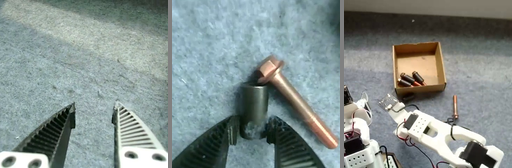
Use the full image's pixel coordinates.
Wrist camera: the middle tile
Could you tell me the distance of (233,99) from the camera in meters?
0.122

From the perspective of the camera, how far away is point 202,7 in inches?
4.40

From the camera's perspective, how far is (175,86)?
0.395 feet

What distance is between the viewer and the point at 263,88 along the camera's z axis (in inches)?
4.22

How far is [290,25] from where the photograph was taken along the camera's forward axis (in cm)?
11.3

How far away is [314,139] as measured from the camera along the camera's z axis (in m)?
0.125

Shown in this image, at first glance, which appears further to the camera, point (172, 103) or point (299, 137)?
point (172, 103)

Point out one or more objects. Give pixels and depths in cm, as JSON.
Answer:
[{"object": "copper bolt", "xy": [296, 105], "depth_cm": 11.2}, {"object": "dark sleeve", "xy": [254, 105], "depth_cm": 10.5}]

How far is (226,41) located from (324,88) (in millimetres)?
70

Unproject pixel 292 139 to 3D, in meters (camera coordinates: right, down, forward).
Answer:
(0.020, 0.030, 0.100)

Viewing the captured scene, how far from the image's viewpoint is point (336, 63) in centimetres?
11.6

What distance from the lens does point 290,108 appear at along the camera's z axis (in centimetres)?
12.2

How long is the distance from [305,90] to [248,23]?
0.056 m

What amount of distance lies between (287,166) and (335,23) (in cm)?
8.7

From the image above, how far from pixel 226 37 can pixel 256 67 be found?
0.087ft

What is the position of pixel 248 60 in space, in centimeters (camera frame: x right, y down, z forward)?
(-0.5, -1.5, 11.6)
